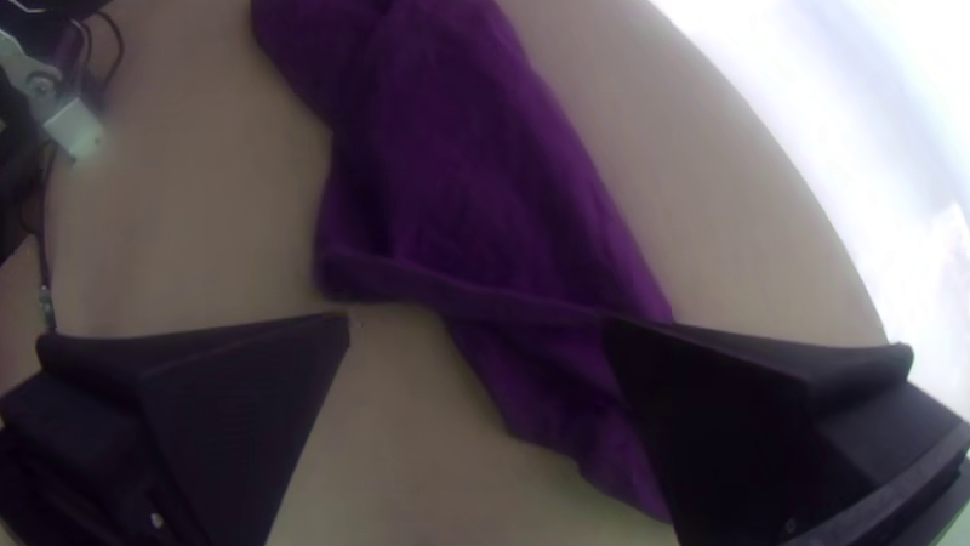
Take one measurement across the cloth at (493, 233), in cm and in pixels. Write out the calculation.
Actual size ≈ 18.2 cm
Opposite edges: (368, 300), (598, 178)
Size in pixels = √((598 - 368)² + (300 - 178)²) = 260 px
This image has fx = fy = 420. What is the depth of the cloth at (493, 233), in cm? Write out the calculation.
Depth = focal length · actual size / size in pixels = 420 · 18.2 / 260 = 29.4 cm
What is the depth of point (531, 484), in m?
0.241
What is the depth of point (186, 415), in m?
0.044
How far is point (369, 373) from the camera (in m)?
0.259
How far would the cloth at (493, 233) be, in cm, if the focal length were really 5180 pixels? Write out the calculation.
Depth = focal length · actual size / size in pixels = 5180 · 18.2 / 260 = 362.6 cm
